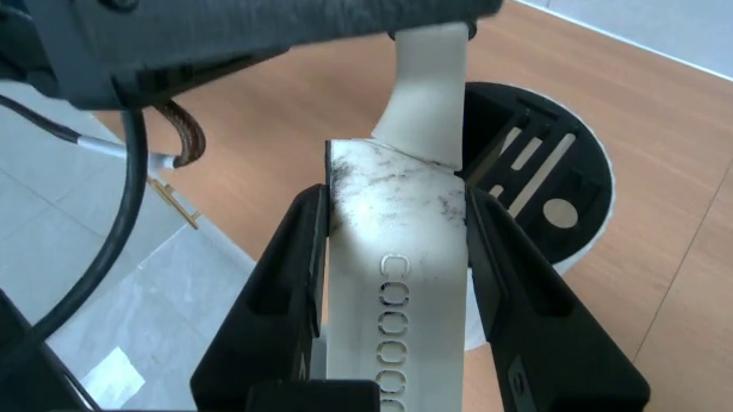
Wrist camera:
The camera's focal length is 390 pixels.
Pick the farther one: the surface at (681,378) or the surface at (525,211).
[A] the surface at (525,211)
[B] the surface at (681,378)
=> [B]
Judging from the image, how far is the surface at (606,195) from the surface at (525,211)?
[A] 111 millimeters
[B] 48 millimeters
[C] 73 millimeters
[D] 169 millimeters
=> [B]
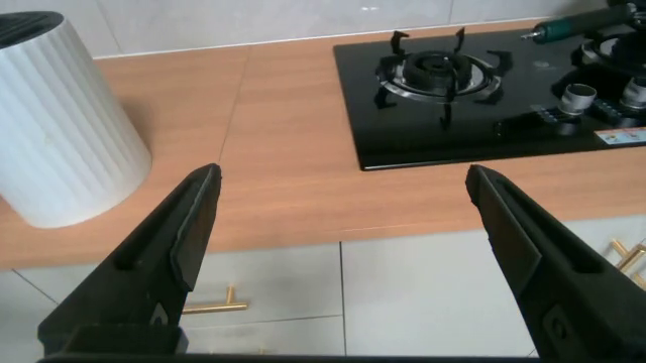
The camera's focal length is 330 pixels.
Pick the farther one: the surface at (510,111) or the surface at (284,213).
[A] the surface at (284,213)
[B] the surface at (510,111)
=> [B]
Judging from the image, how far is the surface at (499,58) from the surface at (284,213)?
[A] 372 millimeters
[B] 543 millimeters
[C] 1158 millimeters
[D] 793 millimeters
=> [B]
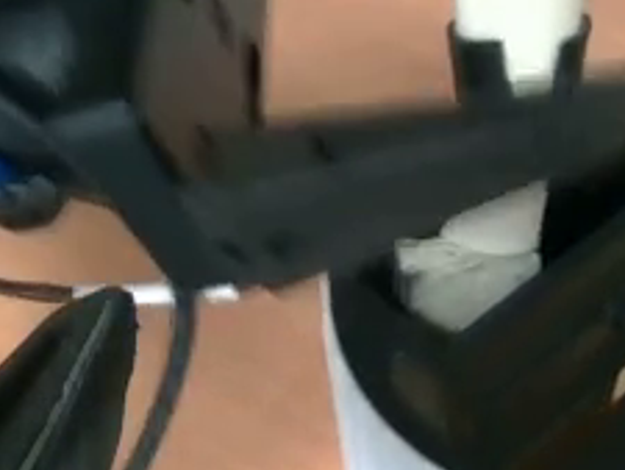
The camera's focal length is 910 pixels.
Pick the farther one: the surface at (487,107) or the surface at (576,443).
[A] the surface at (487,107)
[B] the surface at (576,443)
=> [B]
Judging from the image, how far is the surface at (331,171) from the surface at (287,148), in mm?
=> 10 millimeters.
